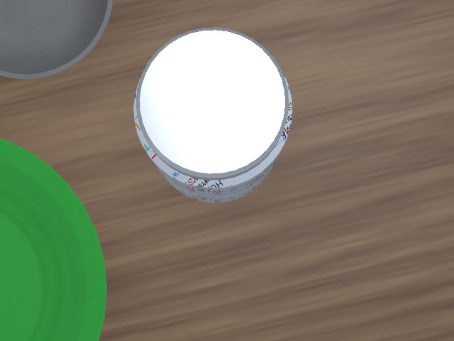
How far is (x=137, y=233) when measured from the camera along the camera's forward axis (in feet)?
1.69

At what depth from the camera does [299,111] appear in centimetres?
52.3

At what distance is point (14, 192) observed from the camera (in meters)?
0.51

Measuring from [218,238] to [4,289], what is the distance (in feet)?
0.45

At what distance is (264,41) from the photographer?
52.8cm

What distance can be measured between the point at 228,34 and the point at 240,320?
0.20 meters

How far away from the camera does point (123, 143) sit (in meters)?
0.52

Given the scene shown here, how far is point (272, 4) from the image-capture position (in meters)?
0.53

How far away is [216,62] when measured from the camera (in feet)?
1.28

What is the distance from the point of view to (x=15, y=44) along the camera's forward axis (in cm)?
52.3

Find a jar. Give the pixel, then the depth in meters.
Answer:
[213, 113], 0.388 meters

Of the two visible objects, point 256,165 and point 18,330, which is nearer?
point 256,165

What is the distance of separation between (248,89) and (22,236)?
0.660ft

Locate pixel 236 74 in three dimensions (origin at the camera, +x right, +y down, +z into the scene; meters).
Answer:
(0.005, -0.046, 0.390)

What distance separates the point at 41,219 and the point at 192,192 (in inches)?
4.37

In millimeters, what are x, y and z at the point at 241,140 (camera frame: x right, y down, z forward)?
(7, -14, 387)

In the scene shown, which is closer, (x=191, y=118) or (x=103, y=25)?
(x=191, y=118)

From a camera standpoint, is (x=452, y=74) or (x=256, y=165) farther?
(x=452, y=74)
